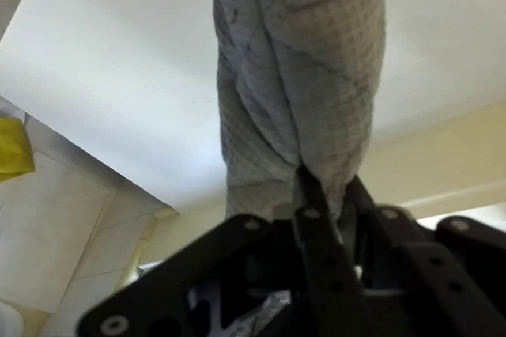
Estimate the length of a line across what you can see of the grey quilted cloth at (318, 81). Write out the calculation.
Real size: about 6.1 cm
Opposite edges: (217, 81), (377, 81)
Size in the image = 377 - 217 = 160 px
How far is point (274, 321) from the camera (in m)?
0.088
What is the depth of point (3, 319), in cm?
78.8
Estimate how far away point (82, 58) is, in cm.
43.9
